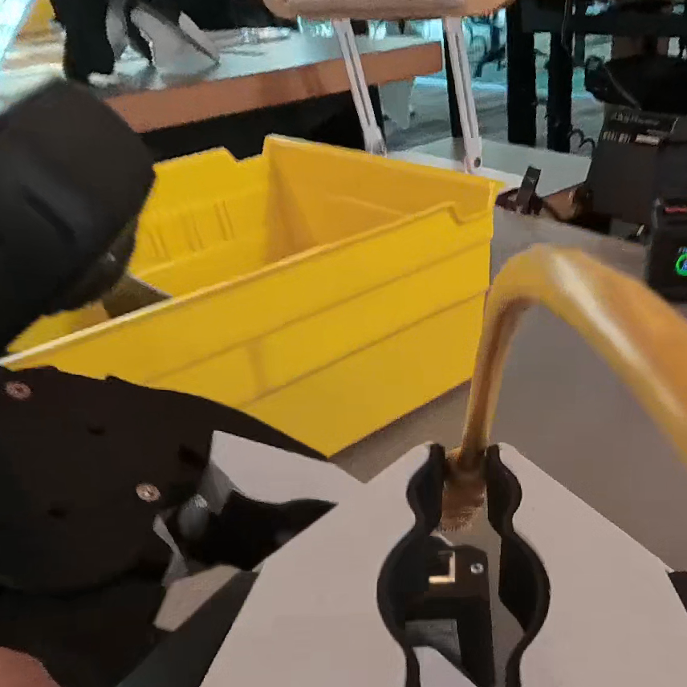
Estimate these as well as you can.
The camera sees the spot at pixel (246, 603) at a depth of 8.8 cm.
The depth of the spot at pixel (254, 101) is 78.1 cm.
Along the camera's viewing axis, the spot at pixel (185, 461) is 19.7 cm out.
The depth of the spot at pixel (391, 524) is 10.3 cm.
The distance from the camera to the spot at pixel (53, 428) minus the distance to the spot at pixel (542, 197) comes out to -48.1 cm.
